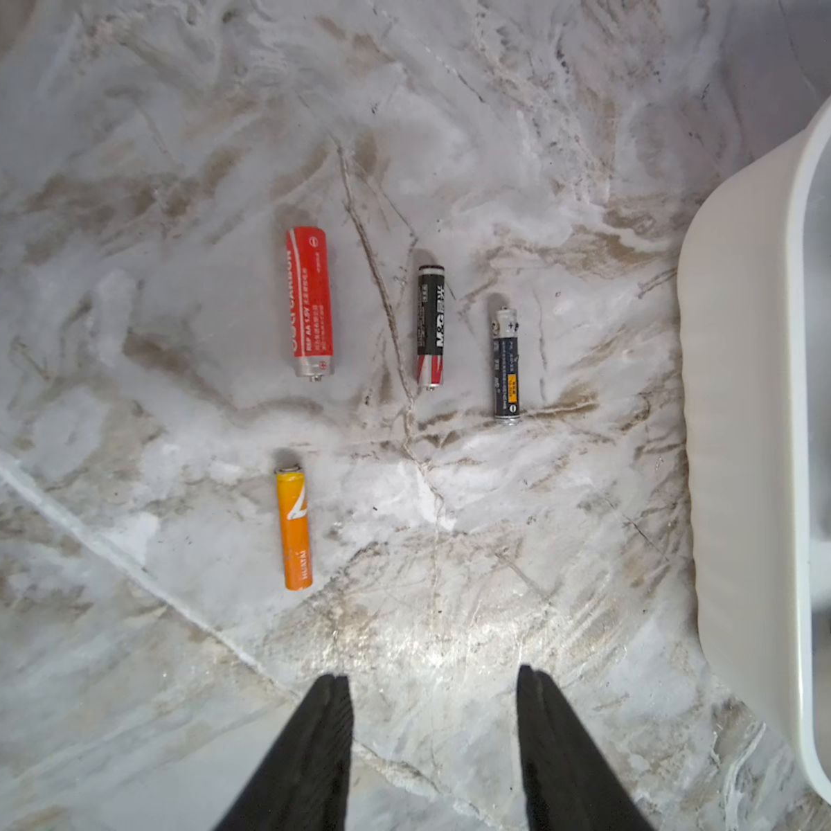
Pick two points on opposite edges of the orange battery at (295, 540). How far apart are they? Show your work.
Physical size ≈ 4.3 cm
Edge pixels: (289, 468), (300, 589)
Size in the image = √((300 − 289)² + (589 − 468)²) = 121 px
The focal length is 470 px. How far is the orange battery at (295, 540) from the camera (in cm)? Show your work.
Depth = focal length × physical size ÷ size in the image = 470 × 4.3 ÷ 121 = 16.7 cm
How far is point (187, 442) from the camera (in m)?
0.170
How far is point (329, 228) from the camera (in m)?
0.172
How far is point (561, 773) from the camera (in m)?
0.066
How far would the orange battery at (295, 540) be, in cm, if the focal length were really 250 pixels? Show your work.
Depth = focal length × physical size ÷ size in the image = 250 × 4.3 ÷ 121 = 8.9 cm
